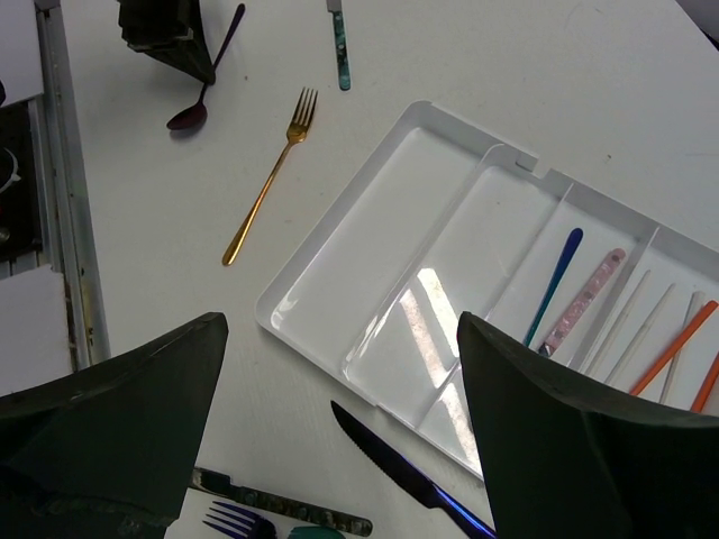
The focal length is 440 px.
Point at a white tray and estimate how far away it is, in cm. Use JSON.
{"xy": [445, 227], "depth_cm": 42.8}
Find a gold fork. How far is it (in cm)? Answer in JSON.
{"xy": [303, 115], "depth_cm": 48.8}
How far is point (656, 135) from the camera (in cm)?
44.2
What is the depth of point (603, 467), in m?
0.06
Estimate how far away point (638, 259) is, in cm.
38.0
